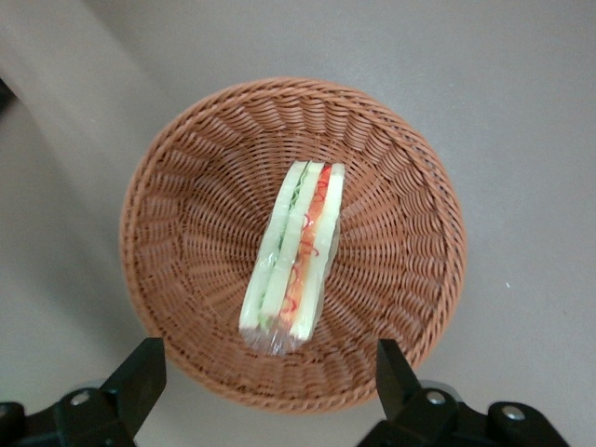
To slide the basket at pixel (186, 234) away from the centre of the photo, which side of it should I push, left or right?
=> Right
Which side should I shove the basket at pixel (186, 234) from, left or right, so it slides out of the frame across the more distant side edge?
=> Left
